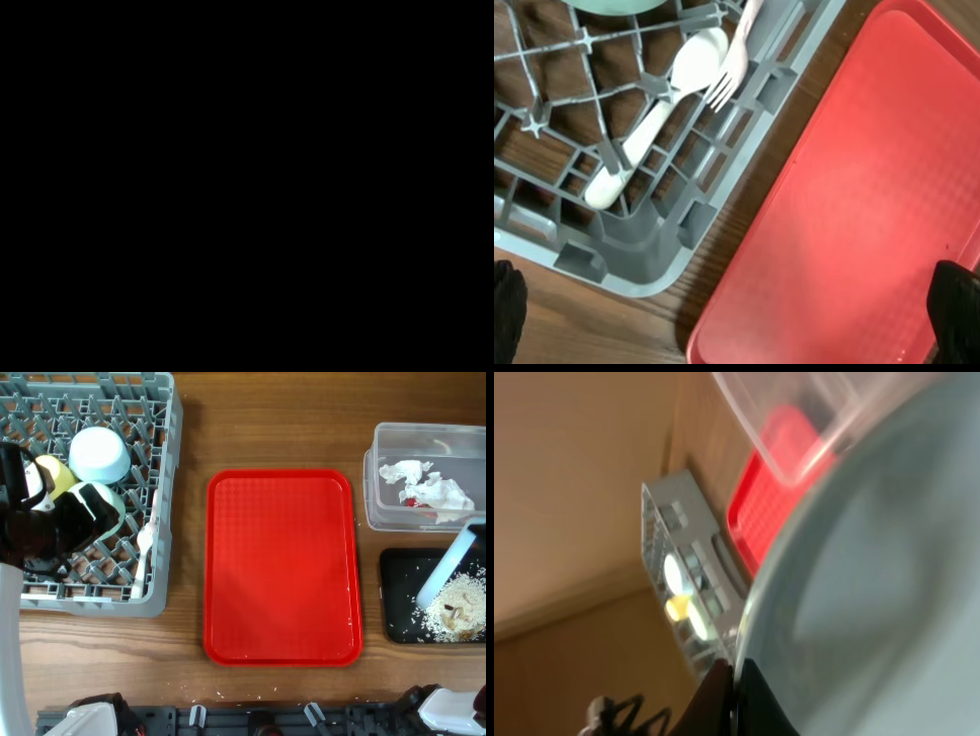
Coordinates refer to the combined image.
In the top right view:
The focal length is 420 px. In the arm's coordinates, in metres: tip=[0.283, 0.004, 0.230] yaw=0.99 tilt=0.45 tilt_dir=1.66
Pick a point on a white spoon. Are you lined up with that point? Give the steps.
White spoon: at (656, 112)
Where the gripper would land: (611, 122)
Offset right in the picture ≈ 0.031 m
Offset up in the picture ≈ 0.008 m
Picture right, in the arm's axes = (cos(yaw), sin(yaw)) = (cos(0.99), sin(0.99)) = (0.549, 0.836)
Picture up, in the arm's axes = (-sin(yaw), cos(yaw)) = (-0.836, 0.549)
Move = offset right · picture right + offset up · picture up = 0.031 · (0.549, 0.836) + 0.008 · (-0.836, 0.549) = (0.010, 0.030) m
New position = tip + move = (0.283, 0.004) + (0.010, 0.030) = (0.293, 0.034) m
Length of the move = √(0.010² + 0.030²) = 0.032 m
Lined up (within 0.02 m)? 0.032 ≥ 0.02, so no
